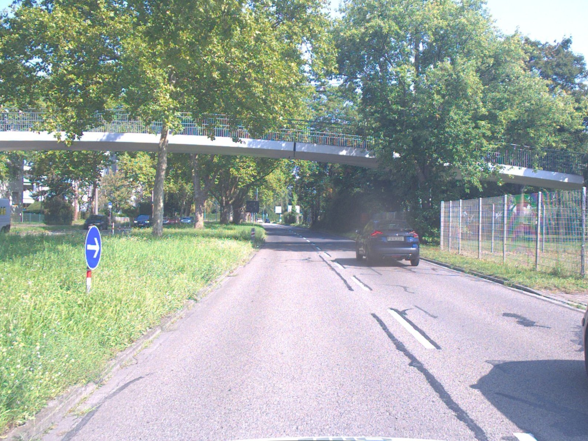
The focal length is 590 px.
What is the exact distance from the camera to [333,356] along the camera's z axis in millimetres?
6700

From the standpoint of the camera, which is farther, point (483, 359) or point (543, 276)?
point (543, 276)

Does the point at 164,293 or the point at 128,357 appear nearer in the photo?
the point at 128,357

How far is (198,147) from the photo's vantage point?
112ft

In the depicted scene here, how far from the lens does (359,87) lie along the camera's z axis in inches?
1172

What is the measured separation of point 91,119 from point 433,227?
16617 mm

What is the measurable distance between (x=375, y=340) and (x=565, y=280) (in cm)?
738

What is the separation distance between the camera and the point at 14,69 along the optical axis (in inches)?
830

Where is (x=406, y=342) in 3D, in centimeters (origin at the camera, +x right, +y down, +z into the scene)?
(144, 149, 755)

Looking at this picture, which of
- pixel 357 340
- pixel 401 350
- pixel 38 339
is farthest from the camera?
pixel 357 340

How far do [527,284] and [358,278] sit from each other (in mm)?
4222

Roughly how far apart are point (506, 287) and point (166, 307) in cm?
813

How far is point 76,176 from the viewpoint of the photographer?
72.8 meters

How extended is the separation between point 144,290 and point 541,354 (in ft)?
19.4

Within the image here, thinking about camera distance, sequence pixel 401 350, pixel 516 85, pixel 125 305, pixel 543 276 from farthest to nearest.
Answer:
pixel 516 85 > pixel 543 276 > pixel 125 305 > pixel 401 350

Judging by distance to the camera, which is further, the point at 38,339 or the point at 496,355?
the point at 496,355

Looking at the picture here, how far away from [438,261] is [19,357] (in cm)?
1745

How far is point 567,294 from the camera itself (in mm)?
12411

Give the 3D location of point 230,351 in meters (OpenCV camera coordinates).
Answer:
(-0.75, 1.49, 7.14)

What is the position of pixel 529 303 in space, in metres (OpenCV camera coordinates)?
(4.44, 1.50, 11.04)

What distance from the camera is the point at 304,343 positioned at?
297 inches

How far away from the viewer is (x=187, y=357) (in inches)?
267

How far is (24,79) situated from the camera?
21.3 meters
